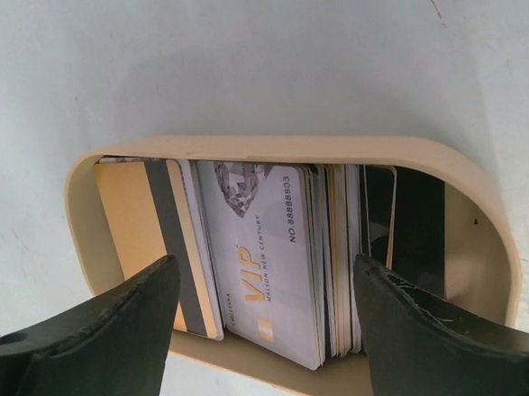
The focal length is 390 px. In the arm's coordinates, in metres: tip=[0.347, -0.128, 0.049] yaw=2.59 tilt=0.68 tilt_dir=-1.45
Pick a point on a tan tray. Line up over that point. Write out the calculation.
Tan tray: at (483, 278)
Going straight down, the gripper lands at: (269, 259)
Gap right in the picture ≈ 0.075 m
Gap up in the picture ≈ 0.000 m
Picture right, in the arm's axes = (cos(yaw), sin(yaw)) = (cos(2.59), sin(2.59)) = (-0.852, 0.524)
Picture up, in the arm's axes = (-sin(yaw), cos(yaw)) = (-0.524, -0.852)
Move = gap right × picture right + gap up × picture up = 0.075 × (-0.852, 0.524) + 0.000 × (-0.524, -0.852) = (-0.064, 0.039) m
New position = tip + move = (0.347, -0.128) + (-0.064, 0.039) = (0.283, -0.089) m
Length of the move = √((-0.064)² + 0.039²) = 0.075 m
Lined up before the move (within 0.02 m)? 0.075 ≥ 0.02, so no
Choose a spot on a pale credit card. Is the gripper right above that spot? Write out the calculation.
Pale credit card: at (252, 193)
Going straight down, the gripper lands at: (269, 259)
Gap right in the picture ≈ -0.007 m
Gap up in the picture ≈ 0.026 m
Picture right, in the arm's axes = (cos(yaw), sin(yaw)) = (cos(2.59), sin(2.59)) = (-0.852, 0.524)
Picture up, in the arm's axes = (-sin(yaw), cos(yaw)) = (-0.524, -0.852)
Move = gap right × picture right + gap up × picture up = -0.007 × (-0.852, 0.524) + 0.026 × (-0.524, -0.852) = (-0.008, -0.026) m
New position = tip + move = (0.347, -0.128) + (-0.008, -0.026) = (0.339, -0.154) m
Length of the move = √((-0.008)² + (-0.026)²) = 0.027 m
Lined up (within 0.02 m)? 0.027 ≥ 0.02, so no
